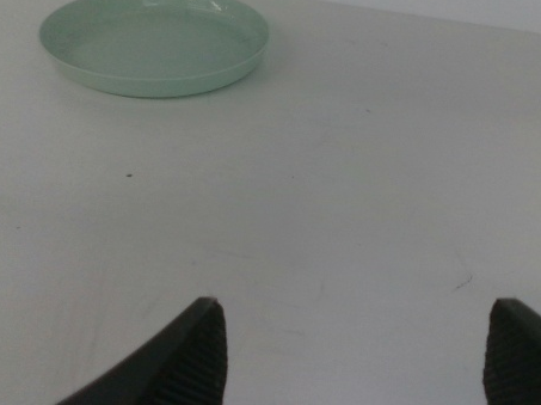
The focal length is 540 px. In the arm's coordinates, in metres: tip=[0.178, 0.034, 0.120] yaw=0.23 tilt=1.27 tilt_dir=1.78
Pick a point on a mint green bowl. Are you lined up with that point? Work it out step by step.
Mint green bowl: at (154, 41)
Where the gripper would land if it went straight down: below the picture
Error right in the picture ≈ -0.160 m
Error up in the picture ≈ 0.384 m
Picture right, in the arm's axes = (cos(yaw), sin(yaw)) = (cos(0.23), sin(0.23)) = (0.974, 0.228)
Picture up, in the arm's axes = (-sin(yaw), cos(yaw)) = (-0.228, 0.974)
Move = error right * picture right + error up * picture up = -0.160 * (0.974, 0.228) + 0.384 * (-0.228, 0.974) = (-0.243, 0.338) m
Target = tip + move = (0.178, 0.034) + (-0.243, 0.338) = (-0.065, 0.372) m
Distance to move = sqrt((-0.243)^2 + 0.338^2) = 0.416 m
Lined up (within 0.02 m)? 0.416 >= 0.02, so no
